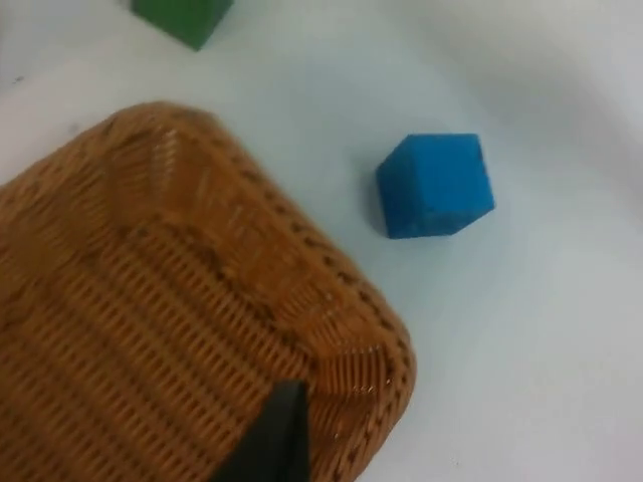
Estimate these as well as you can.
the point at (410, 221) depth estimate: 14.3 in
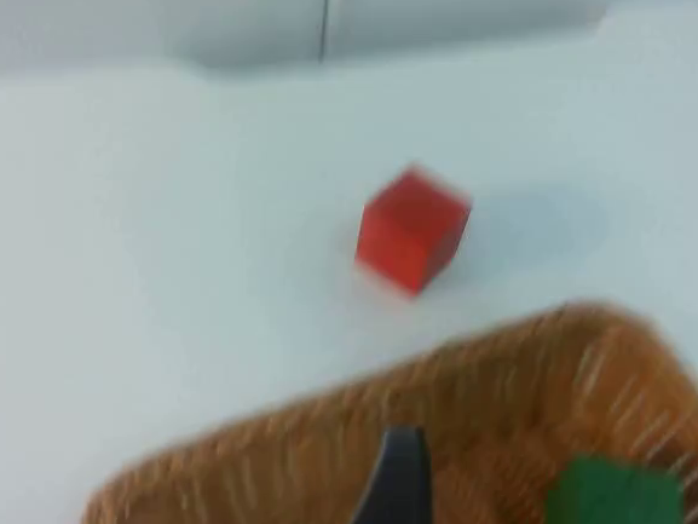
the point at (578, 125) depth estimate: 23.6 in
